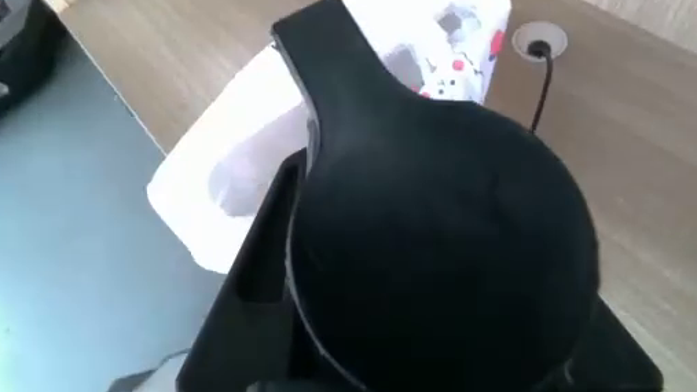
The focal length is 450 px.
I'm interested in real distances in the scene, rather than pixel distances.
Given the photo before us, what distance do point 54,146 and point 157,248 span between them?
2.100ft

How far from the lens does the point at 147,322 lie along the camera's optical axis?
3.893 feet

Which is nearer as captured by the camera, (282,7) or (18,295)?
(282,7)

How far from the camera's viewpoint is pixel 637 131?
0.432 m

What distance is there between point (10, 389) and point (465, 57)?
1.404m

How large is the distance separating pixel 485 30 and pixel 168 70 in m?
0.409

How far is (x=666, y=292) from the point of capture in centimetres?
36.3

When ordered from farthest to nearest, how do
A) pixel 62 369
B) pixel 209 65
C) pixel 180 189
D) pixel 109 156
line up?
1. pixel 109 156
2. pixel 62 369
3. pixel 209 65
4. pixel 180 189

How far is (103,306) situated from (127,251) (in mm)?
164

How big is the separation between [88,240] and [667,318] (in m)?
1.438

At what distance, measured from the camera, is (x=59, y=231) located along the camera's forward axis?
1369 mm

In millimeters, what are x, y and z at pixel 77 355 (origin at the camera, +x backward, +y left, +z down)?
(-1170, 722, 425)

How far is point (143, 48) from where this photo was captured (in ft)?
2.014

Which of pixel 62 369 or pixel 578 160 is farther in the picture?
pixel 62 369

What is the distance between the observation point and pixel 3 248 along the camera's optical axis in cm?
136.7

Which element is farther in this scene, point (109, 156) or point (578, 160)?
point (109, 156)

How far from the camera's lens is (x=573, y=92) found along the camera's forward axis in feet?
1.517

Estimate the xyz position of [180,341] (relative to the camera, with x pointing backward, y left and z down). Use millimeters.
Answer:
(-1150, 436, 378)

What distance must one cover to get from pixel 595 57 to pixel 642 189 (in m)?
0.161

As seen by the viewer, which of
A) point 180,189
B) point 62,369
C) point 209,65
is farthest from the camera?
point 62,369

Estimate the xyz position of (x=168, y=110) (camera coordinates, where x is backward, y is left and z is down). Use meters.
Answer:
(-0.551, 0.227, -0.107)

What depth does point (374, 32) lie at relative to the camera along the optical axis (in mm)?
422

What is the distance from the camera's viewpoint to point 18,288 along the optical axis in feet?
4.250
